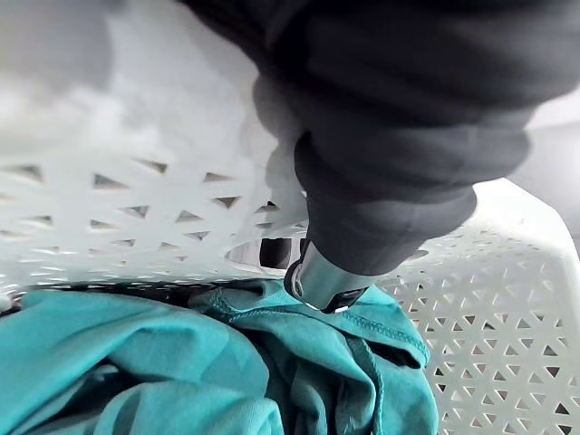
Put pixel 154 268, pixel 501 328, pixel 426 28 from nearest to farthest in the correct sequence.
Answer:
pixel 426 28 < pixel 154 268 < pixel 501 328

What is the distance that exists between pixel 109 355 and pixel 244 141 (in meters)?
0.10

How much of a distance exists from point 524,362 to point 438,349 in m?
0.06

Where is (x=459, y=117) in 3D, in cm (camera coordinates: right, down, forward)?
(2.3, -1.6, 4.0)

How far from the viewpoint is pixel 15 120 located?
37mm

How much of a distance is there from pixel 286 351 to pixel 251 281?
0.132ft

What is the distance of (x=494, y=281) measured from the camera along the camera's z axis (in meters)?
0.21

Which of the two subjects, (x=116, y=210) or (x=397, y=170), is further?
(x=116, y=210)

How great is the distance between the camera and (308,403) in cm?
13.4

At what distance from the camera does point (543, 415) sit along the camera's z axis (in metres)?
0.18

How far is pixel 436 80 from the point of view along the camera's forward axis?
0.131 feet

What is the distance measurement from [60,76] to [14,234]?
0.164 feet

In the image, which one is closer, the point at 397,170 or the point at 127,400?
the point at 397,170

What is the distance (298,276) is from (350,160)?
5.4cm

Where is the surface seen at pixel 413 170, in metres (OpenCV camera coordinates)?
(0.019, -0.009, 0.044)

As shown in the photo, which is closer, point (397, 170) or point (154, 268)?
point (397, 170)

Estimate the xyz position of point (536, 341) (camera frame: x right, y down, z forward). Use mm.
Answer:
(171, 83, 194)

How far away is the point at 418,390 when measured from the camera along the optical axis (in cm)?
14.9

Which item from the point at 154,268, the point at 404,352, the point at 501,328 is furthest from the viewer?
the point at 501,328

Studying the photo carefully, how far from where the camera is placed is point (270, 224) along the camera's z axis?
0.275 feet

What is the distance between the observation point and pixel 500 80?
0.130ft

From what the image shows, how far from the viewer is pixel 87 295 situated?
4.32 inches

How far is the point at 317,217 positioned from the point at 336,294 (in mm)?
41
